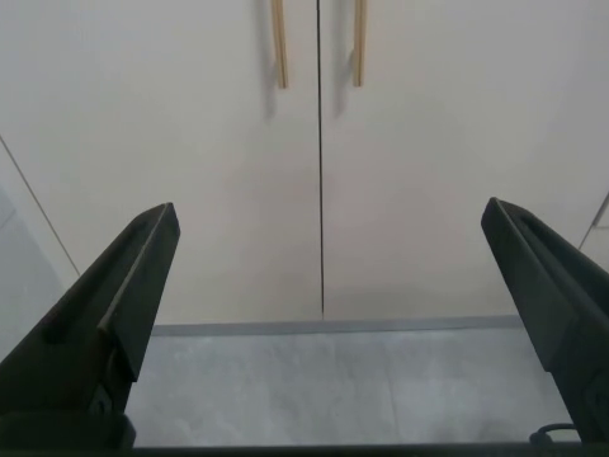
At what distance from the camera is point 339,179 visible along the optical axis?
0.508 m

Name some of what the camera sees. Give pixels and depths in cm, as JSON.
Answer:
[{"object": "double cabinet doors", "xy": [320, 151], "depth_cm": 48.6}]

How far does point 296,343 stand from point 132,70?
546mm

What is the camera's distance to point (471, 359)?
743 millimetres

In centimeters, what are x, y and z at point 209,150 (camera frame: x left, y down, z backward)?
(11.0, -9.0, -47.7)

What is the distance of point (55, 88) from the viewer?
425 mm

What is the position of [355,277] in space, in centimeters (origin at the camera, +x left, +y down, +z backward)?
(-7.6, 7.4, -62.3)

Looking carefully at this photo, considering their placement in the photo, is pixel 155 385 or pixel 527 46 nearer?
pixel 527 46

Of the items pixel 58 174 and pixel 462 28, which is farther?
pixel 58 174

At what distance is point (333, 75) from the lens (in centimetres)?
42.5

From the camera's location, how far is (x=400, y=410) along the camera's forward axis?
67.9 centimetres

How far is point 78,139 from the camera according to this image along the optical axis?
1.519ft

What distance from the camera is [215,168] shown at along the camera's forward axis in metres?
0.493

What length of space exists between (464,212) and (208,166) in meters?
0.334

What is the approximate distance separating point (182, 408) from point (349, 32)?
62.3cm

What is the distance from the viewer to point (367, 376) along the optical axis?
72.5 centimetres

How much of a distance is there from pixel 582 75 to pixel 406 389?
0.528 metres

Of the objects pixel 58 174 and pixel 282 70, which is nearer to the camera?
pixel 282 70
